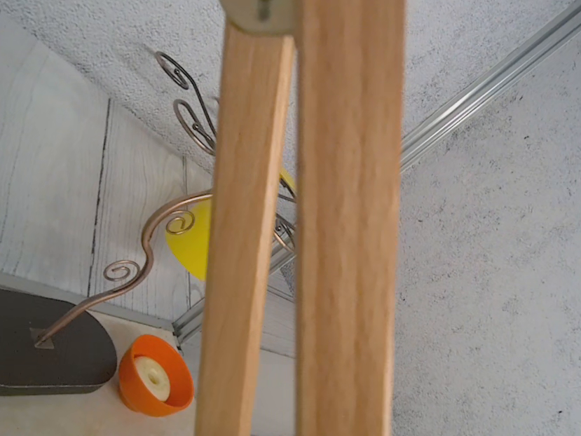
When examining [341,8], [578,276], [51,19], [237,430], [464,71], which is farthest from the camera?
[464,71]

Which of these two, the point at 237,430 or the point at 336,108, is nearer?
the point at 336,108

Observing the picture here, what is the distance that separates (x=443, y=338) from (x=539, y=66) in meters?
0.45

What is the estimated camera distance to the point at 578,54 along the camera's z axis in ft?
2.47

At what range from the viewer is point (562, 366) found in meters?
0.62

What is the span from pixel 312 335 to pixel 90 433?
58.0 cm

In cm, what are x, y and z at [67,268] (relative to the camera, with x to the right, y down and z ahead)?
(-29.9, 6.9, 65.7)

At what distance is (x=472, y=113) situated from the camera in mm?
793

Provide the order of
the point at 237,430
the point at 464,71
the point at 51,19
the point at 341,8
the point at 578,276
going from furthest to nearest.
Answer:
the point at 464,71 > the point at 578,276 > the point at 51,19 > the point at 237,430 > the point at 341,8

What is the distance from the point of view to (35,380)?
1.660 ft

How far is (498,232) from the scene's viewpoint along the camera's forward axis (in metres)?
0.72

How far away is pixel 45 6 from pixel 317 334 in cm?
48.6

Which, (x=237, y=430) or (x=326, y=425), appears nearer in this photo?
(x=326, y=425)

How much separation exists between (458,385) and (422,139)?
383mm

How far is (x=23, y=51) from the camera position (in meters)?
0.47

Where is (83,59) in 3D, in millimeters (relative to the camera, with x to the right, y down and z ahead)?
(-200, -142, 497)

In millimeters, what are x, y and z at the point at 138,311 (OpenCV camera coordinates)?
(-252, 154, 802)

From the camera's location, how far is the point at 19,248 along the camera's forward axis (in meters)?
0.60

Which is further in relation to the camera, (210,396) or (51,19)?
(51,19)

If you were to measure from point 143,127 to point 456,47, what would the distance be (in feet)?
1.53

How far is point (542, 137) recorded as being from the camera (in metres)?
0.73

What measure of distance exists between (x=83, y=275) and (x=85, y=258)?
0.03 metres

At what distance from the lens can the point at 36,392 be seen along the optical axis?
510 millimetres
